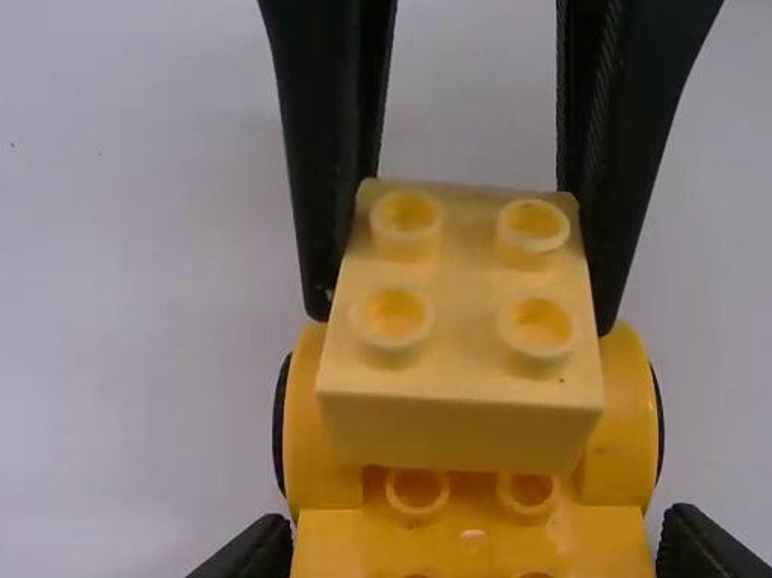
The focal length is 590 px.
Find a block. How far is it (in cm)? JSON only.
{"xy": [461, 358], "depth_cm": 7.0}
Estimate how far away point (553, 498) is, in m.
0.086
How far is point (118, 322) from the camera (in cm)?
13.2
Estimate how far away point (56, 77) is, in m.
0.191
